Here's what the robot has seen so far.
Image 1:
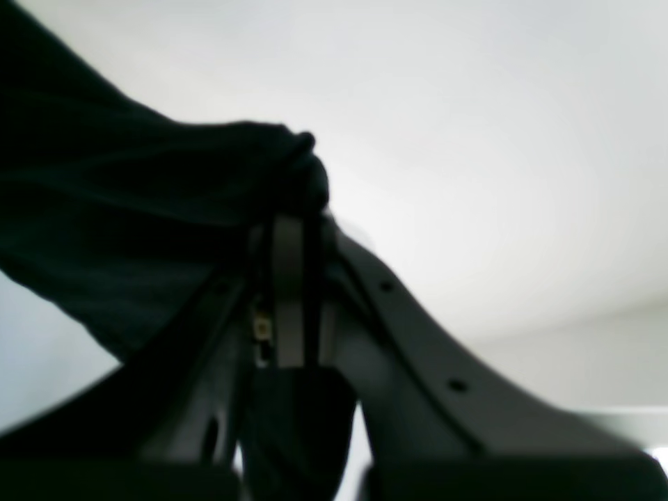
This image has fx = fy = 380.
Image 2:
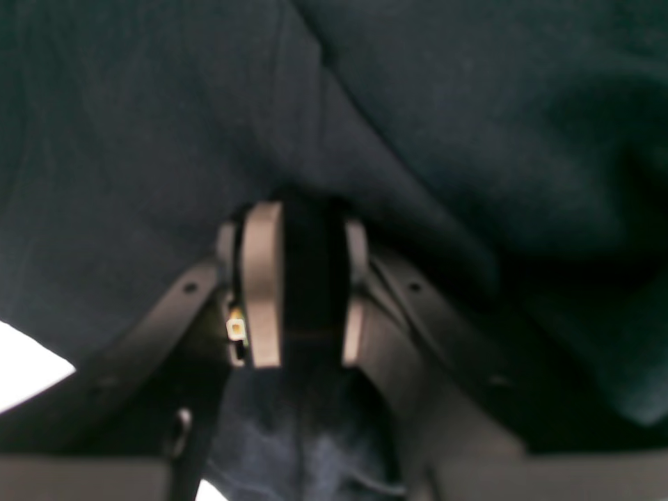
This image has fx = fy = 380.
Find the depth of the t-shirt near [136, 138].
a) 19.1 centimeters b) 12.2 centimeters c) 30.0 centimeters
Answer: b) 12.2 centimeters
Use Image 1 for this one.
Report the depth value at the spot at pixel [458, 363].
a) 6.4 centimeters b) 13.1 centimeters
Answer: a) 6.4 centimeters
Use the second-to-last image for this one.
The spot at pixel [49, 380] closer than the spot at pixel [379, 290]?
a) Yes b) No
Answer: b) No
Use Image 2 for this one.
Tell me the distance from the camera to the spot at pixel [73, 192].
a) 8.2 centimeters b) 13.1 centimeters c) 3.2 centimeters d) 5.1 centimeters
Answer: b) 13.1 centimeters
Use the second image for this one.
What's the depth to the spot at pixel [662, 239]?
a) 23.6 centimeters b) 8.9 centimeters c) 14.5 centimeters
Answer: b) 8.9 centimeters
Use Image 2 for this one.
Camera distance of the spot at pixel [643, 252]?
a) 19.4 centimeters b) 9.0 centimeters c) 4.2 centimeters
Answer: b) 9.0 centimeters
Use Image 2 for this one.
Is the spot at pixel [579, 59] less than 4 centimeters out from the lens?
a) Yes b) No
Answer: b) No
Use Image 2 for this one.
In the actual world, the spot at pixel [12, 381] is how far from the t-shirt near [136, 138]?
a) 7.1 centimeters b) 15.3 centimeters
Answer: b) 15.3 centimeters
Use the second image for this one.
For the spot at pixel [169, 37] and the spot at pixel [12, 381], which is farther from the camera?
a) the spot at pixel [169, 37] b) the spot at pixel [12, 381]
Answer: b) the spot at pixel [12, 381]
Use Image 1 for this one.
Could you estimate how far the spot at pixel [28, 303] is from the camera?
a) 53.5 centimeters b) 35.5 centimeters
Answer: b) 35.5 centimeters
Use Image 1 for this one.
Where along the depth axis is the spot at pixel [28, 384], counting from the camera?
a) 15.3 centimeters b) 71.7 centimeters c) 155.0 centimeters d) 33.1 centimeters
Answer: d) 33.1 centimeters
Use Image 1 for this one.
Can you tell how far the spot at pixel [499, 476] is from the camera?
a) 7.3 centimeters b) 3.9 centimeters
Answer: b) 3.9 centimeters
